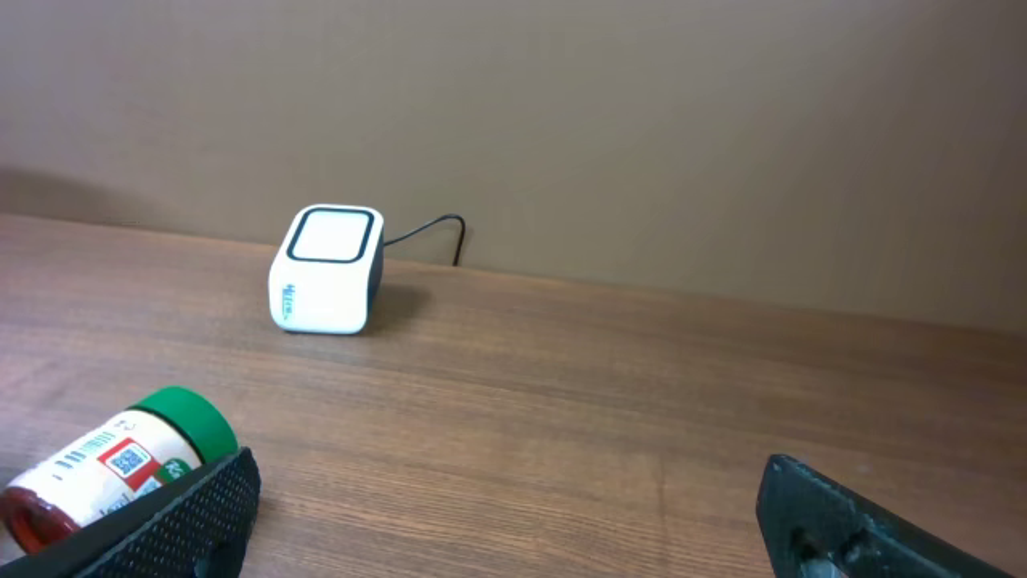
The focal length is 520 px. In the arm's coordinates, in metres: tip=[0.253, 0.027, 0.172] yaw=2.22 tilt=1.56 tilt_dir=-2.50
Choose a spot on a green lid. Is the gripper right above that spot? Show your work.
Green lid: pixel (177, 403)
Going straight down, the gripper lands: below the picture
Offset right in the picture: about -0.175 m
Offset up in the picture: about 0.160 m
Picture right, in the arm's axes = (cos(yaw), sin(yaw)) = (cos(2.22), sin(2.22)) = (-0.605, 0.797)
Picture up, in the arm's axes = (-sin(yaw), cos(yaw)) = (-0.797, -0.605)
Move = offset right * picture right + offset up * picture up = -0.175 * (-0.605, 0.797) + 0.160 * (-0.797, -0.605) = (-0.022, -0.236) m
New position = tip + move = (0.253, 0.027) + (-0.022, -0.236) = (0.231, -0.209) m
Distance to move = sqrt((-0.022)^2 + (-0.236)^2) = 0.237 m
Lined up (within 0.02 m)? 0.237 >= 0.02, so no
